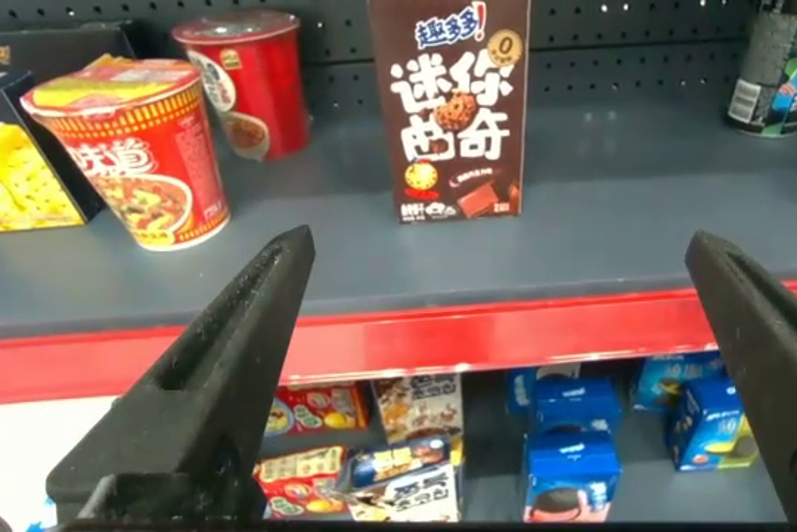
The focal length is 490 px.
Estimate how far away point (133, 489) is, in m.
0.062
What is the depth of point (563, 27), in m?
0.474
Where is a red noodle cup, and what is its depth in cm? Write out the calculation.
Position in the image: (132, 149)
Edge pixels: (93, 186), (203, 92)
Apparent size = sqrt((203 - 93)^2 + (186 - 92)^2) = 145 px
Actual size ≈ 8.7 cm
Depth = focal length * actual size / apparent size = 490 * 8.7 / 145 = 29.4 cm
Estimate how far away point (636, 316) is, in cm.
29.4
